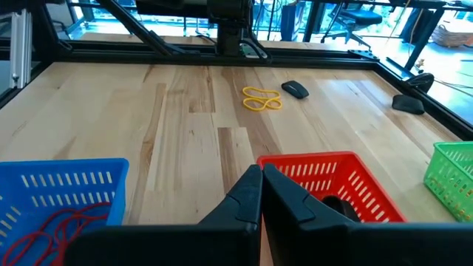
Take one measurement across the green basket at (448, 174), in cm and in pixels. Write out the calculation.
Actual span ~ 7.9 cm
Edges: (448, 142), (448, 209)
Span in the image = 209 - 142 = 67 px
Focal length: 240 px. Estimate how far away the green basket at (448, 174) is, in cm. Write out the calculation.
Distance from the camera = focal length * actual span / span in the image = 240 * 7.9 / 67 = 28.3 cm
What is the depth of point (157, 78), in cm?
46.5
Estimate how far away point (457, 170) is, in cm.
26.2
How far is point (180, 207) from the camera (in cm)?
25.4
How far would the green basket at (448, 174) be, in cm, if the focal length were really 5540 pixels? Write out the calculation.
Distance from the camera = focal length * actual span / span in the image = 5540 * 7.9 / 67 = 653.2 cm
